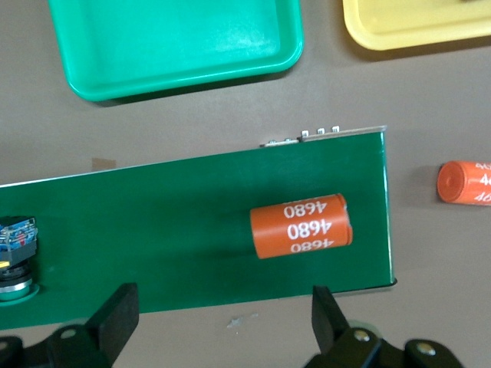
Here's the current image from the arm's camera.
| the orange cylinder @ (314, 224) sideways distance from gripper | right: 67 millimeters |
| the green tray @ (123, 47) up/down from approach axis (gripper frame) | up: 193 millimeters |
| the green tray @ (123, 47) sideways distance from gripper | left: 125 millimeters |
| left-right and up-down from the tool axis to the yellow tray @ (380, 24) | right: 155 millimeters, up: 213 millimeters |
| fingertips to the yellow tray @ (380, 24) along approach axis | 176 millimeters |
